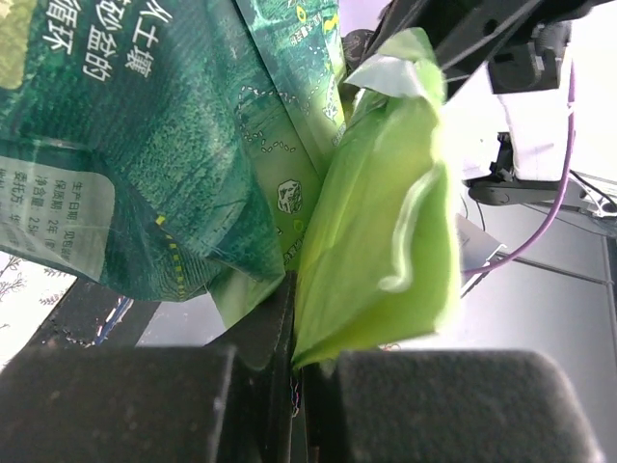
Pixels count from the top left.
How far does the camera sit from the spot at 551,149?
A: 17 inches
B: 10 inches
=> A
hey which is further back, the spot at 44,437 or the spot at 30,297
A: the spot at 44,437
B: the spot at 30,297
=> B
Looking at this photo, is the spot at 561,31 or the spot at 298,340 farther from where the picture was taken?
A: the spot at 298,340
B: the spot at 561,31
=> B
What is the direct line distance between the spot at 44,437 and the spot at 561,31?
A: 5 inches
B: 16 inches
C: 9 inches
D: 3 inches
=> B
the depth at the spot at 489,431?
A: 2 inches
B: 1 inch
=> B
